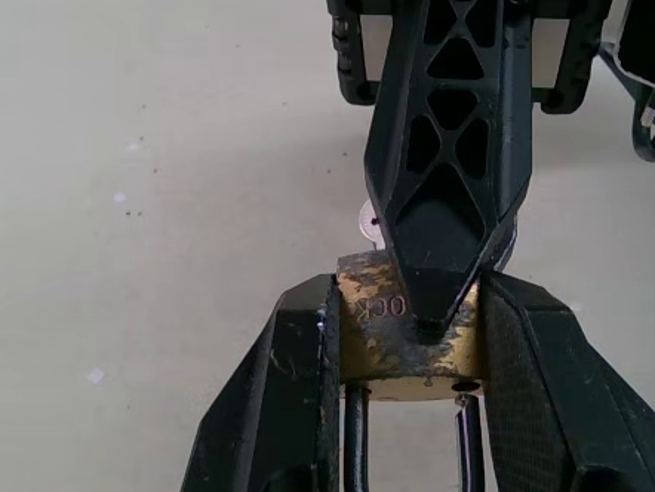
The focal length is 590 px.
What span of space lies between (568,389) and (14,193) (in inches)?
10.38

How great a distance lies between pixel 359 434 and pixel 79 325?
0.166 metres

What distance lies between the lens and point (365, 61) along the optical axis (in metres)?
0.140

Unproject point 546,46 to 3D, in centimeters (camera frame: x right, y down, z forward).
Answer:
(5.0, -4.5, 13.0)

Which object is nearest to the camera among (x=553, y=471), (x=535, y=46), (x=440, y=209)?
(x=553, y=471)

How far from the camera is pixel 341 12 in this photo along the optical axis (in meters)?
0.129

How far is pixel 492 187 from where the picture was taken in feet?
0.313

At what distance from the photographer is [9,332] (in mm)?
220

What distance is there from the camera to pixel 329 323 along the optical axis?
0.268 feet

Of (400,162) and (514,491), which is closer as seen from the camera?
(514,491)

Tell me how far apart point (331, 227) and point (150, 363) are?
94 millimetres

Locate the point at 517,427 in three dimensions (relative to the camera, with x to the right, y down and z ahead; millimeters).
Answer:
(24, 23, 73)

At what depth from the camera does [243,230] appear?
0.837 feet

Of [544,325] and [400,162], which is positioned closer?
[544,325]

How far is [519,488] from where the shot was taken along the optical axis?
0.072m

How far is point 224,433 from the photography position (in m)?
0.066

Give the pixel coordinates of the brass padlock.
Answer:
(390, 332)

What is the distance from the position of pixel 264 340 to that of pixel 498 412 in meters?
0.036
